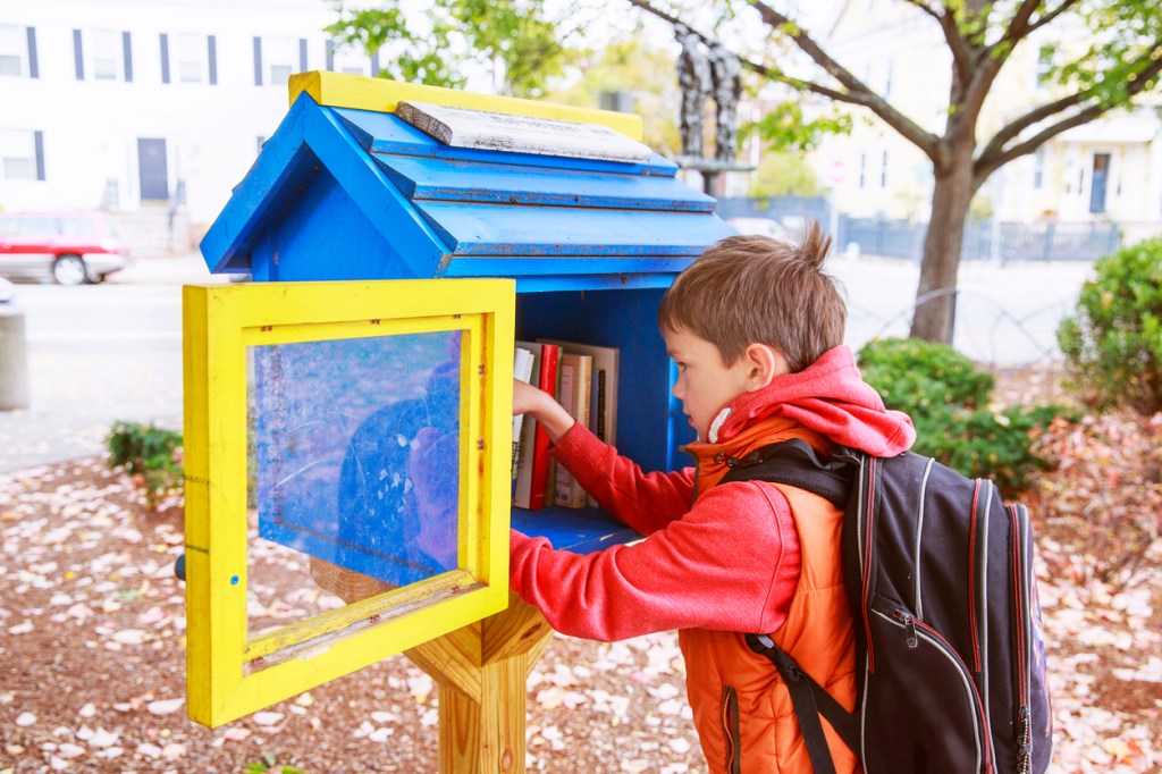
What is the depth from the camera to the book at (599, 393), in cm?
215.2
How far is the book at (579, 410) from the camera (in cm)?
209.8
